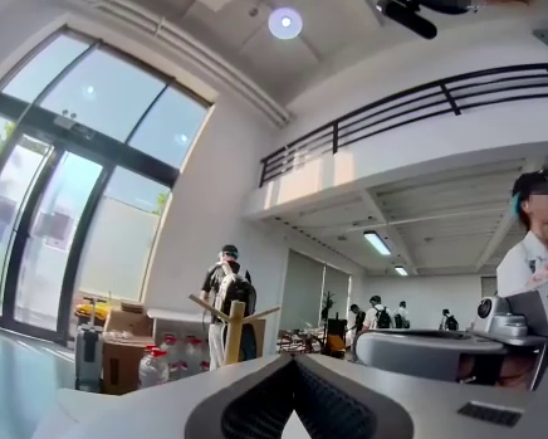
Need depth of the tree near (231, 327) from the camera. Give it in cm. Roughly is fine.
24 centimetres
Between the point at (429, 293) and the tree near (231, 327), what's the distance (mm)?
6010 millimetres
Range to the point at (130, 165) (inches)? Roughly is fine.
96 inches
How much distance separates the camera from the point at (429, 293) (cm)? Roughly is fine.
397 centimetres
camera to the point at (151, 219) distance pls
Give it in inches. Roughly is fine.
100 inches
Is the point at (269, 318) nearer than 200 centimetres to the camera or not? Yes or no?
No
